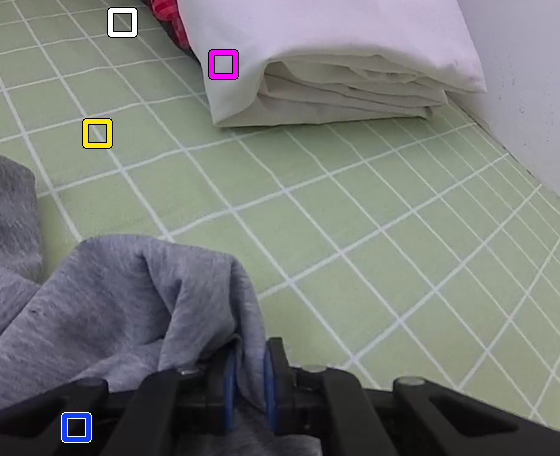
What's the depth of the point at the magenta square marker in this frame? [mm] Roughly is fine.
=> 231 mm from the camera.
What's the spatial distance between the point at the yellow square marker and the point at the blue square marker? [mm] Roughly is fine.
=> roughly 198 mm
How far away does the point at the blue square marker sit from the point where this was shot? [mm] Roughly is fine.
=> Around 67 mm.
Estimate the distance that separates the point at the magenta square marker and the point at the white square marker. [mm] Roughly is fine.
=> My estimate is 156 mm.
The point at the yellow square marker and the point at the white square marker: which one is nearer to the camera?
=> That would be the point at the yellow square marker.
